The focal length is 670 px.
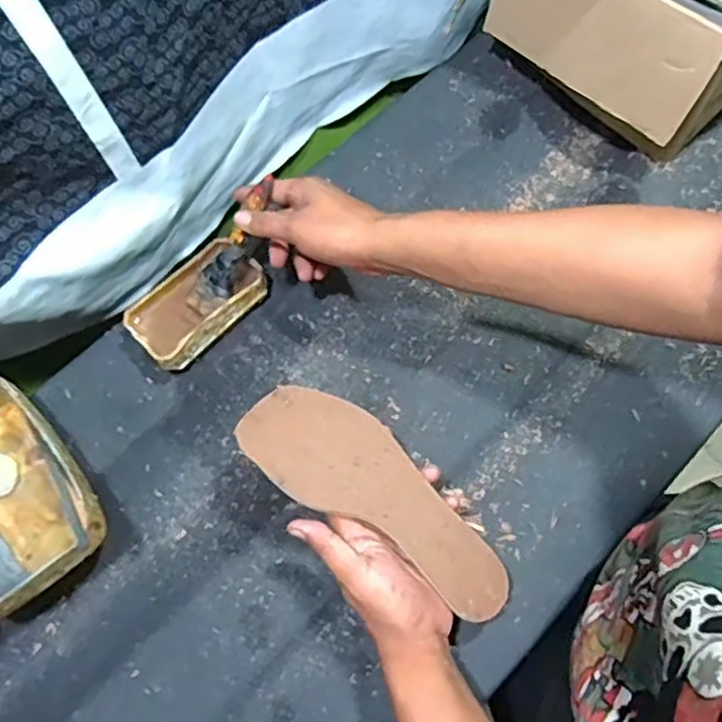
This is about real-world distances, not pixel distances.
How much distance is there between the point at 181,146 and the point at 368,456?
1.533 ft

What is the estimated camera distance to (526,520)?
0.581 meters

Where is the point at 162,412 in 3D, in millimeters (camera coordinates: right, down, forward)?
(-181, 45, 619)

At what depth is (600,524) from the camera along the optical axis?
1.890ft

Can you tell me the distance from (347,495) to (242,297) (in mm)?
215

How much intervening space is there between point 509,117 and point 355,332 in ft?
0.986

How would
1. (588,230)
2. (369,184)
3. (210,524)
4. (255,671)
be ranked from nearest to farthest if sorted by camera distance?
(588,230) < (255,671) < (210,524) < (369,184)

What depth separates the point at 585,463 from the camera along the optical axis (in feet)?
1.955

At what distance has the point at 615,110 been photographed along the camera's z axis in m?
0.639

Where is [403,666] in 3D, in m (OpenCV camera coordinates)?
(0.030, 0.210, 0.469)

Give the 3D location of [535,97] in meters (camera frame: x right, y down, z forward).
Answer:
(0.196, -0.297, 0.731)

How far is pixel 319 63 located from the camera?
2.983 feet

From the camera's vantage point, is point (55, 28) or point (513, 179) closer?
point (55, 28)

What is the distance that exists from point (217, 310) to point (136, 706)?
0.326 metres

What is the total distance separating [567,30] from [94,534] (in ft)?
2.008

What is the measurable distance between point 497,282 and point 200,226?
21.62 inches

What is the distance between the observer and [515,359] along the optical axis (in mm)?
630

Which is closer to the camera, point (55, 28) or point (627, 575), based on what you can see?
point (627, 575)

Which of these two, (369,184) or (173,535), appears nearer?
(173,535)

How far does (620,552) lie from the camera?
44.6cm

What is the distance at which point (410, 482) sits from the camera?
1.722ft

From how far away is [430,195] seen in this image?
69.1 centimetres

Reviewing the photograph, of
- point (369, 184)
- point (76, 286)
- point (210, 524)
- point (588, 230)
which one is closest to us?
point (588, 230)
